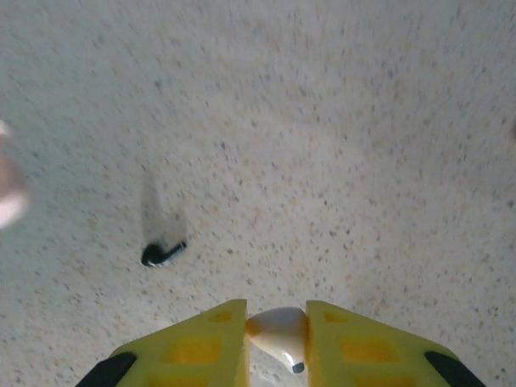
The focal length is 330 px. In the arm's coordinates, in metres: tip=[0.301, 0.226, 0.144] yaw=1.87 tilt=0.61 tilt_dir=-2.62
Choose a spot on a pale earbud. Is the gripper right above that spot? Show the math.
Pale earbud: pixel (281, 333)
Going straight down, the gripper lands at: (277, 317)
Error right in the picture: about 0.002 m
Error up in the picture: about -0.001 m
Picture right, in the arm's axes = (cos(yaw), sin(yaw)) = (cos(1.87), sin(1.87)) = (-0.295, 0.956)
Picture up, in the arm's axes = (-sin(yaw), cos(yaw)) = (-0.956, -0.295)
Move = error right * picture right + error up * picture up = 0.002 * (-0.295, 0.956) + (-0.001) * (-0.956, -0.295) = (0.000, 0.002) m
Target = tip + move = (0.301, 0.226) + (0.000, 0.002) = (0.301, 0.228) m
Length of the move = sqrt(0.000^2 + 0.002^2) = 0.002 m
Lined up (within 0.02 m)? 0.002 < 0.02, so yes
